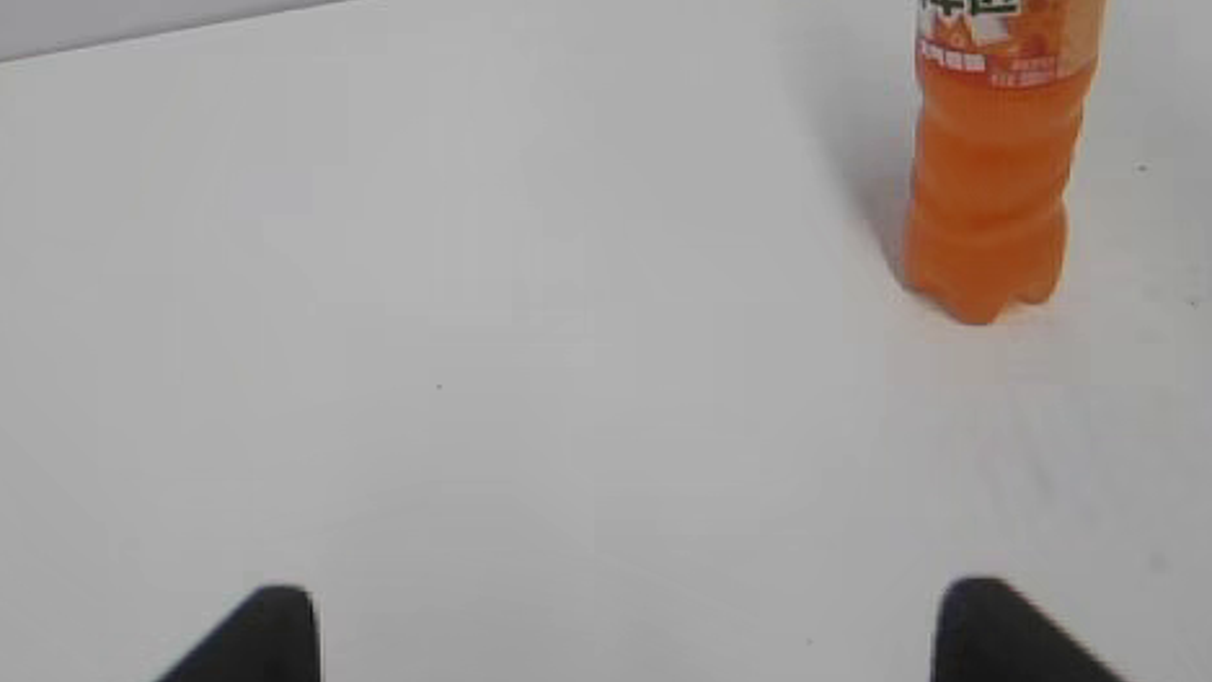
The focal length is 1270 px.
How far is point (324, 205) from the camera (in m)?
0.601
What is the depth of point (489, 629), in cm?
42.5
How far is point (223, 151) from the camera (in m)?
0.644
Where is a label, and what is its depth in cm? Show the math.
Pixel: (1011, 19)
Edges: (921, 1), (1105, 6)
Size in the image = √((1105 - 921)² + (6 - 1)²) = 184 px
True size ≈ 5.5 cm
Depth = focal length × true size / size in the image = 1270 × 5.5 / 184 = 38.0 cm
